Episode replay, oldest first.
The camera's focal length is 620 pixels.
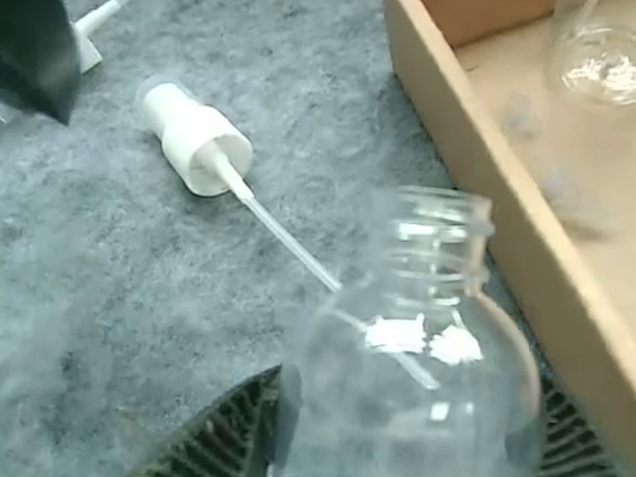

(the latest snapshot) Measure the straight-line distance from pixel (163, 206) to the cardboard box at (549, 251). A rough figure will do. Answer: About 124 mm.
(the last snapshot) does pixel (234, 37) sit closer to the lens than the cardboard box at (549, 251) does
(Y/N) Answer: N
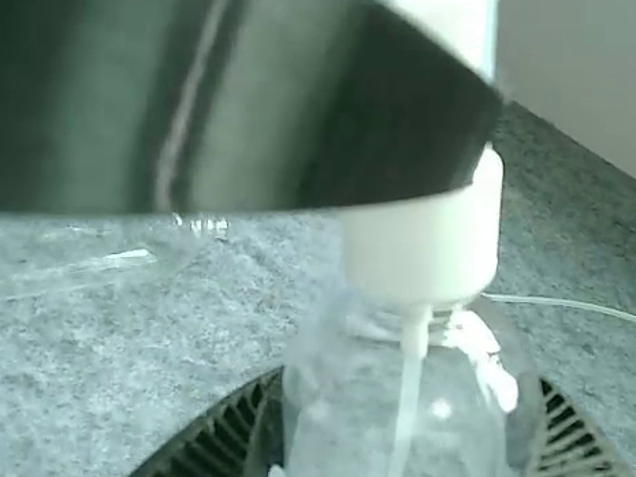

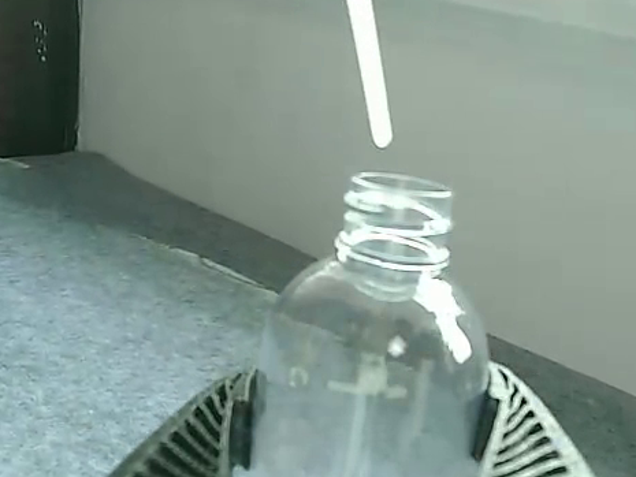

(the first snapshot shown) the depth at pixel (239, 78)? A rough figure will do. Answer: Roughly 224 mm.
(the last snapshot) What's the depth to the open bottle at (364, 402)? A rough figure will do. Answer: About 104 mm from the camera.
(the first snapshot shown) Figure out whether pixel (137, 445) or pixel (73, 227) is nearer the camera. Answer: Pixel (137, 445), it seems.
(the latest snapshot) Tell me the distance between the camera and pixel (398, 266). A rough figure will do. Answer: Depth: 106 mm.
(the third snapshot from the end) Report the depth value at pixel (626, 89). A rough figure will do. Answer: Roughly 194 mm.
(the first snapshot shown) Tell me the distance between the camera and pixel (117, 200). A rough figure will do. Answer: The camera is 205 mm from pixel (117, 200).
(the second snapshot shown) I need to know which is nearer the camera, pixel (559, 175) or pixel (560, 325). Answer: Pixel (560, 325) is in front.
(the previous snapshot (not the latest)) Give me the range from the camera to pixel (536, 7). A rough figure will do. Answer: I'd estimate 431 mm.
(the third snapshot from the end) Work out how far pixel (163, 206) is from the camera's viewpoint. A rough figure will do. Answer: I'd estimate 202 mm.
